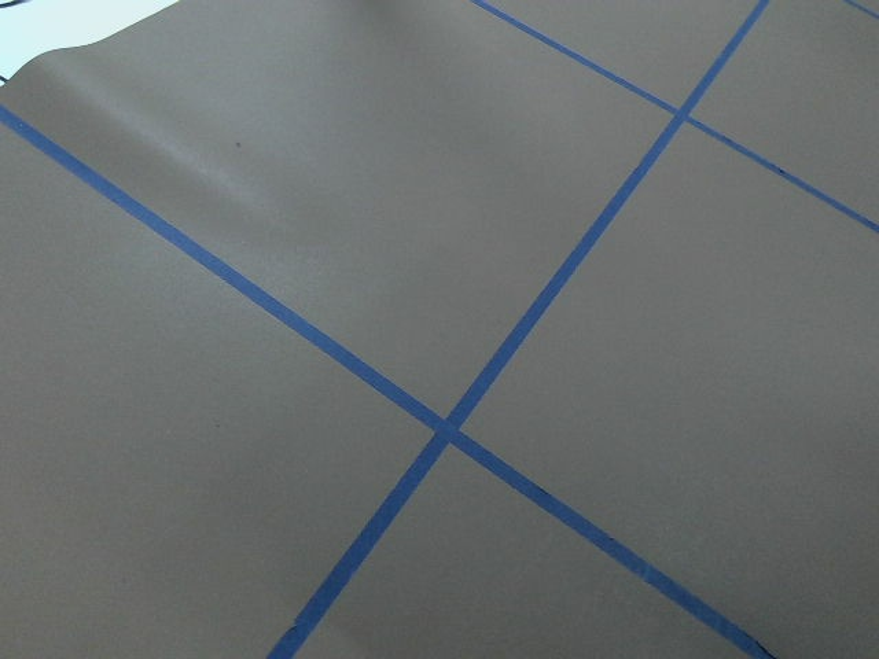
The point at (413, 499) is 0.000 metres above the work surface.
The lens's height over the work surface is 0.347 metres.
